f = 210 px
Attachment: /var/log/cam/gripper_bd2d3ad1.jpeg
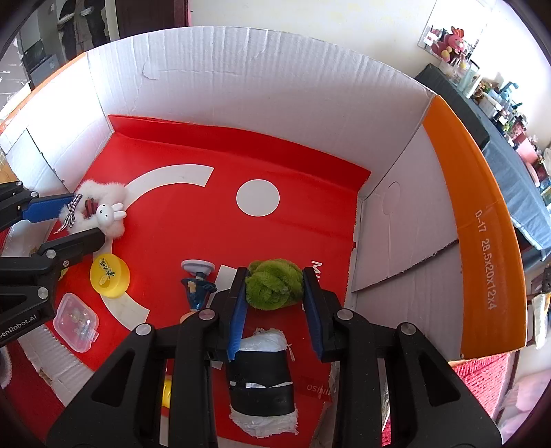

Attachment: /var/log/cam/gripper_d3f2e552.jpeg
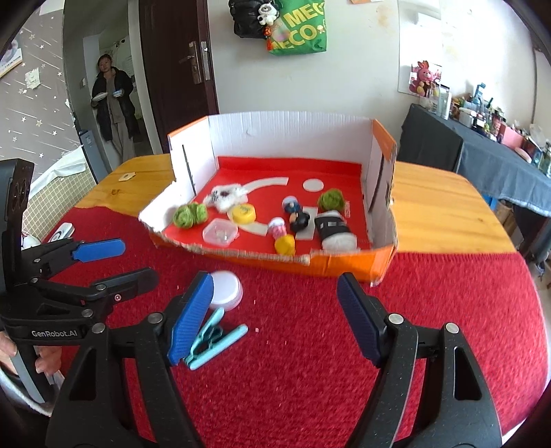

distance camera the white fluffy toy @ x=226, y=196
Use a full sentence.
In this image, the depth of the white fluffy toy @ x=226, y=196 is roughly 29.2 cm.
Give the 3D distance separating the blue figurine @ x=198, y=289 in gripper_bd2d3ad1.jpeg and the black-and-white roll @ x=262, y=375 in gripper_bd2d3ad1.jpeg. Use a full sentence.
The distance from the blue figurine @ x=198, y=289 in gripper_bd2d3ad1.jpeg to the black-and-white roll @ x=262, y=375 in gripper_bd2d3ad1.jpeg is 5.7 cm.
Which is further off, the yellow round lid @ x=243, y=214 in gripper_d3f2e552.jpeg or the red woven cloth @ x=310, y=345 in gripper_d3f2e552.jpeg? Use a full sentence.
Of the two, the yellow round lid @ x=243, y=214 in gripper_d3f2e552.jpeg and the red woven cloth @ x=310, y=345 in gripper_d3f2e552.jpeg, the farther is the yellow round lid.
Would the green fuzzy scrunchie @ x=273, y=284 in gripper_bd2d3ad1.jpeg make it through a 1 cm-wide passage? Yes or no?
no
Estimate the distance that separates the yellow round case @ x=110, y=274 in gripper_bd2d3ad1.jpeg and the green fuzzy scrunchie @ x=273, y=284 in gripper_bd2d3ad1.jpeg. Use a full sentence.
Measured in 3D, the distance from the yellow round case @ x=110, y=274 in gripper_bd2d3ad1.jpeg to the green fuzzy scrunchie @ x=273, y=284 in gripper_bd2d3ad1.jpeg is 10.5 cm.
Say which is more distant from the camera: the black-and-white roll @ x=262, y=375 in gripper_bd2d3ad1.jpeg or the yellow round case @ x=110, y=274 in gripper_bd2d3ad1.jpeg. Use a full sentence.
Checking the black-and-white roll @ x=262, y=375 in gripper_bd2d3ad1.jpeg against the yellow round case @ x=110, y=274 in gripper_bd2d3ad1.jpeg, the farther from the camera turns out to be the yellow round case.
